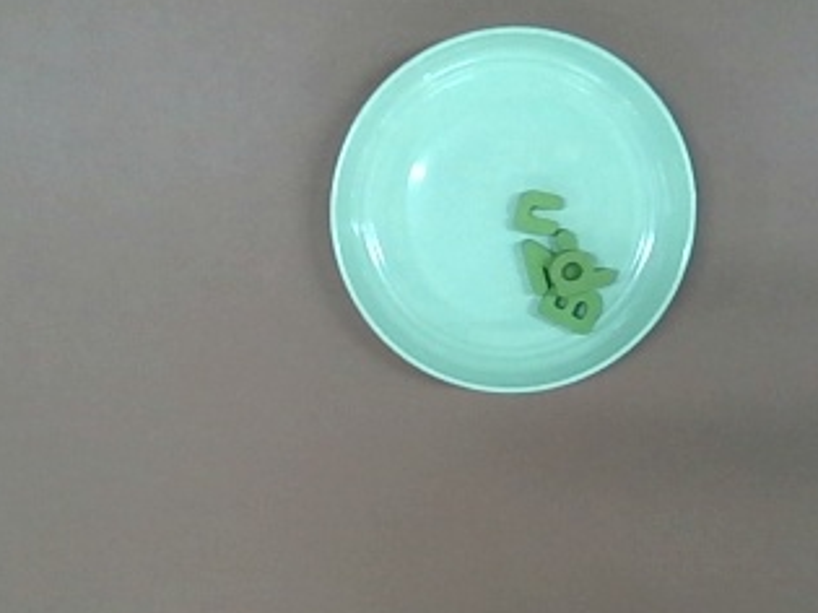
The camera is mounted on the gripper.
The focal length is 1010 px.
1. What's the actual width across the green plate?
199 mm.
